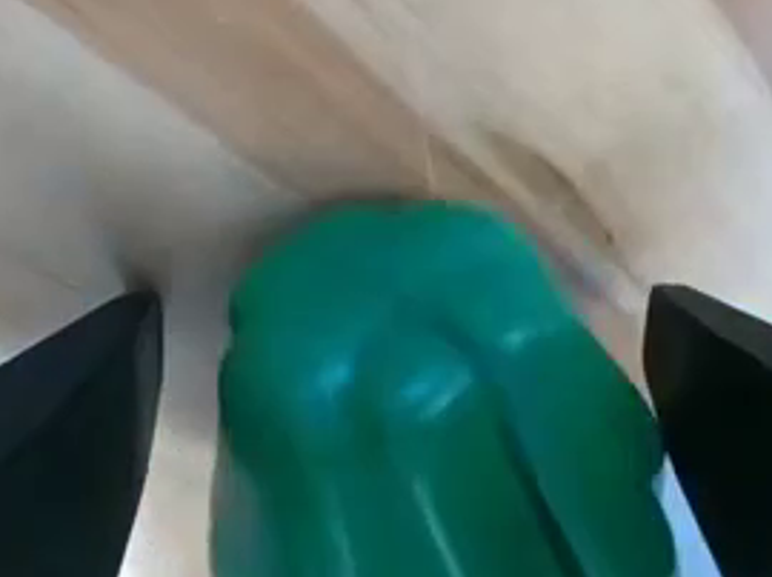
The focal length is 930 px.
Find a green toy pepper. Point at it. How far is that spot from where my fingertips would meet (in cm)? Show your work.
Where the fingertips would meet: pixel (416, 327), depth ≈ 10.9 cm
Green toy pepper: pixel (444, 535), depth ≈ 8.5 cm
Forward = object depth − fingertip depth = 8.5 − 10.9 = -2.4 cm
Right of the fingertips ≈ 0.0 cm
Down from the fingertips ≈ 1.5 cm
Distance = √(forward² + right² + down²) = √((-2.4)² + 0.0² + 1.5²) = 2.8 cm
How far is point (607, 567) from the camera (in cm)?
8.9
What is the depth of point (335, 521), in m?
0.087
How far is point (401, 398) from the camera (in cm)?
8.8
